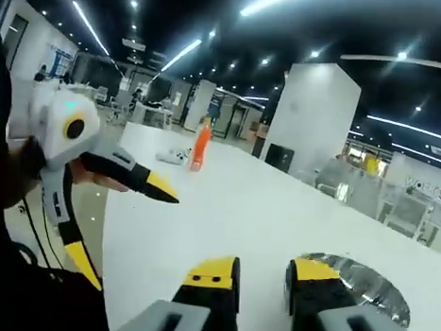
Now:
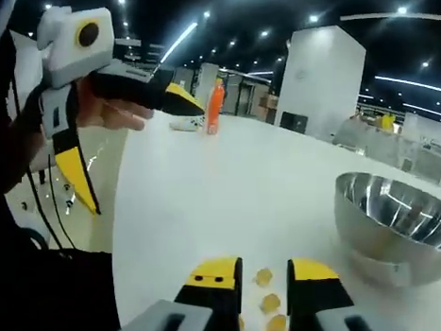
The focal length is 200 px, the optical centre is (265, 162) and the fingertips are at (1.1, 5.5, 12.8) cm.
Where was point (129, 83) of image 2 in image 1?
[116, 168]
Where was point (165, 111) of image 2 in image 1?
[146, 194]
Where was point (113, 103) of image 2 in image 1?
[102, 175]
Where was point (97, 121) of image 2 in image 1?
[89, 183]
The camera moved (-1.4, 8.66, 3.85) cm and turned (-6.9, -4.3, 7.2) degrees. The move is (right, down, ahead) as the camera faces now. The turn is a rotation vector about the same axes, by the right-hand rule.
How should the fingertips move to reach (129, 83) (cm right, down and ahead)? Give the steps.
In image 1: (116, 168)
Lens distortion: too large to triangulate
Estimated depth ≈ 16.2 cm
Right of the camera ≈ -14.3 cm
Down from the camera ≈ -8.3 cm
Offset = (right, down, depth) - fingertips = (-14.3, -8.3, 16.2) - (1.1, 5.5, 12.8) = (-15.4, -13.8, 3.4) cm
Between the fingers? no
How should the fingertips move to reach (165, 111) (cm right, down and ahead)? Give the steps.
In image 1: (146, 194)
Lens distortion: too large to triangulate
Estimated depth ≈ 19.5 cm
Right of the camera ≈ -11.0 cm
Down from the camera ≈ -5.7 cm
Offset = (right, down, depth) - fingertips = (-11.0, -5.7, 19.5) - (1.1, 5.5, 12.8) = (-12.1, -11.2, 6.7) cm
Between the fingers? no
